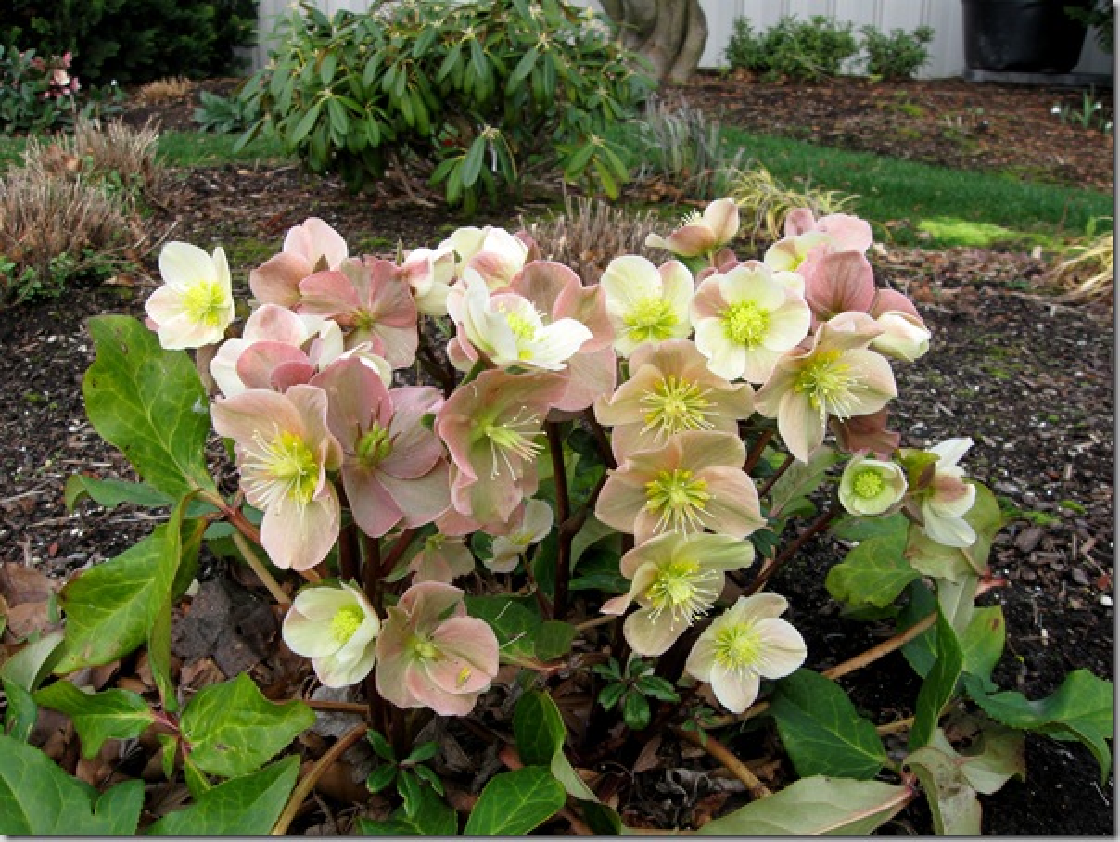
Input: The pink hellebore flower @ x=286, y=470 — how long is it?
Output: Approx. 7.8 centimeters.
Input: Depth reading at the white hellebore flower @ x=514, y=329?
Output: Approx. 74.8 centimeters.
